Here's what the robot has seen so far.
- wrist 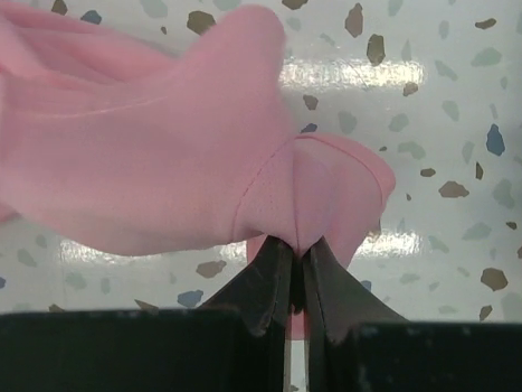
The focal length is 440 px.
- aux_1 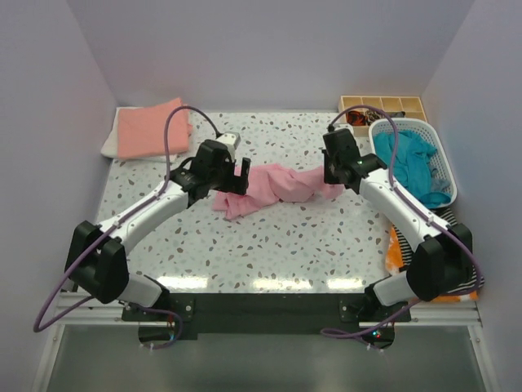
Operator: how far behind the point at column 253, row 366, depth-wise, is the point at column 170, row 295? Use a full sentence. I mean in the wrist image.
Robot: The camera's distance to the point at column 170, row 295 is greater than its distance to the point at column 253, row 366 by 269 mm.
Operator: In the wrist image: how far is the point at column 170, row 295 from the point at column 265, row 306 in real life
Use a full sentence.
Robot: The direct distance between the point at column 265, row 306 and the point at column 170, row 295 works out to 246 mm.
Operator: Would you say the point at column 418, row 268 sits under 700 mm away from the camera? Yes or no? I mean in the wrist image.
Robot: yes
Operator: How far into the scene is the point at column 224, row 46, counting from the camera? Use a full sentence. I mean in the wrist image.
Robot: Looking through the camera, the point at column 224, row 46 is about 210 mm away.
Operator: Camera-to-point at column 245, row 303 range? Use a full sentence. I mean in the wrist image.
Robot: Seen from the camera, the point at column 245, row 303 lies at a depth of 85 mm.
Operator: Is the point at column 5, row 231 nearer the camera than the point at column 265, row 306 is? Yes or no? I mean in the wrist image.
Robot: no
